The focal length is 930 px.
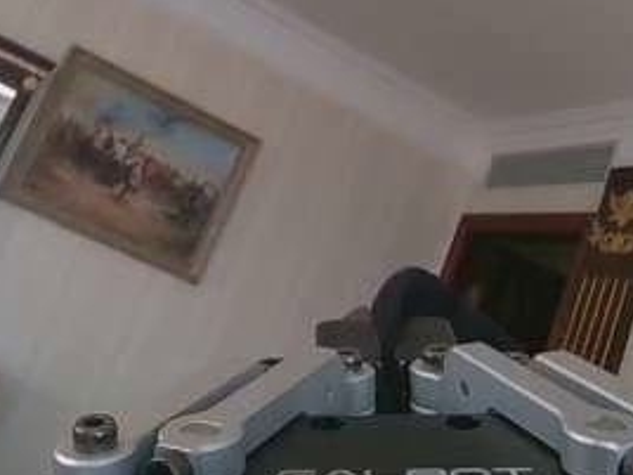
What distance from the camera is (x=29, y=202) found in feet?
10.584

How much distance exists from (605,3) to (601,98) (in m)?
0.705

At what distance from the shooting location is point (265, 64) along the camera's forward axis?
140.68 inches

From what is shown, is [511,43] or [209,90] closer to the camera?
[511,43]

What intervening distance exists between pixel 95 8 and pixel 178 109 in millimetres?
473

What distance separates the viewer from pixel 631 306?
2.827 metres

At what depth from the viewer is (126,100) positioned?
3.352m

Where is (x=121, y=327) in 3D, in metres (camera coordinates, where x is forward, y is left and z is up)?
(3.384, 0.692, -0.310)

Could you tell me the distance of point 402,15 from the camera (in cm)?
317.1

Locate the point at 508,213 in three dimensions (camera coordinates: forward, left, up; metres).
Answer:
(3.606, -0.743, 0.098)

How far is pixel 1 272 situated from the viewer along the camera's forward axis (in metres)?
3.209

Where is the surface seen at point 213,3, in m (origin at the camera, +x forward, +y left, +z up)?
(3.477, 0.391, 0.893)

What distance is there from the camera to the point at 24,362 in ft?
10.667

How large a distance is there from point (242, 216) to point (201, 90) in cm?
49.7

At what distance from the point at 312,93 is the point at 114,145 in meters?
0.816

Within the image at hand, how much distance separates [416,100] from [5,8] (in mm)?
1662

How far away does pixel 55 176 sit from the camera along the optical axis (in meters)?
3.261

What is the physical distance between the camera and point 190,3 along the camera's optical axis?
3438 millimetres

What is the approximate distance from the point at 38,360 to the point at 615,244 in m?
1.965
